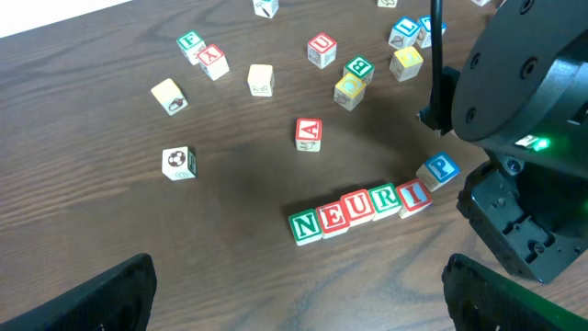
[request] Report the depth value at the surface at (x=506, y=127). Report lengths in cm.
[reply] Its depth is about 9.3 cm.
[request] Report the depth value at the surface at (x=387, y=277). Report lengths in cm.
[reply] Its depth is about 31.9 cm.
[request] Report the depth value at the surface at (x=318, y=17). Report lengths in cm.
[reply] Its depth is about 47.3 cm.
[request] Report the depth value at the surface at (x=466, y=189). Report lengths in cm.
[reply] Its depth is about 18.4 cm.
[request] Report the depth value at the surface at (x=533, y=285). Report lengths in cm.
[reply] Its depth is about 31.0 cm.
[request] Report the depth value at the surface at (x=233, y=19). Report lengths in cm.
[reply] Its depth is about 47.9 cm.
